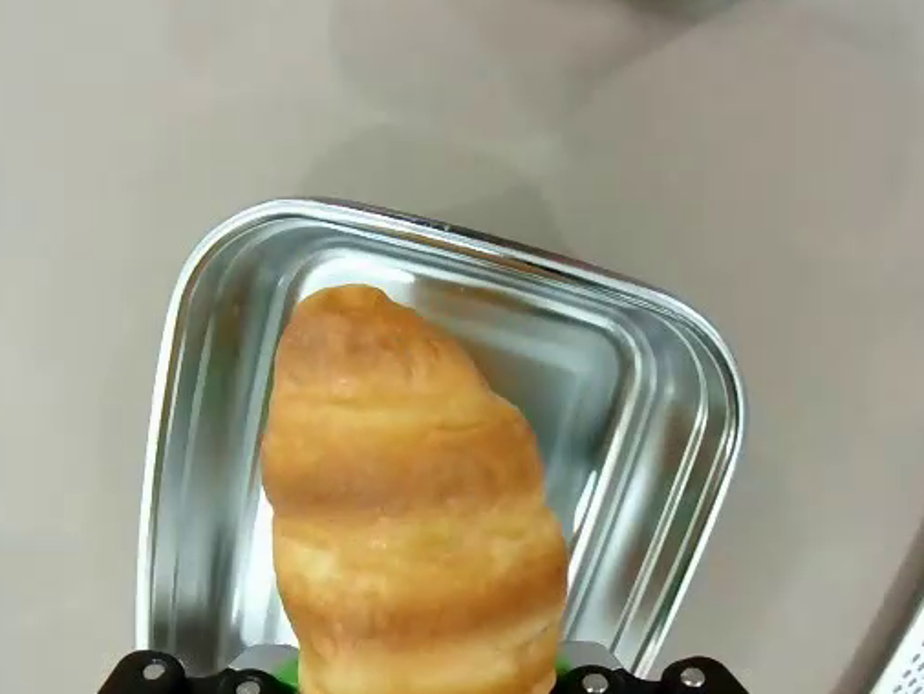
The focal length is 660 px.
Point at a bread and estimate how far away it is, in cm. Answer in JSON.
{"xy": [421, 550], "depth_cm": 8.9}
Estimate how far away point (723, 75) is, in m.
0.16
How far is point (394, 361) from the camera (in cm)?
9.6
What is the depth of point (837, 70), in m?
0.16
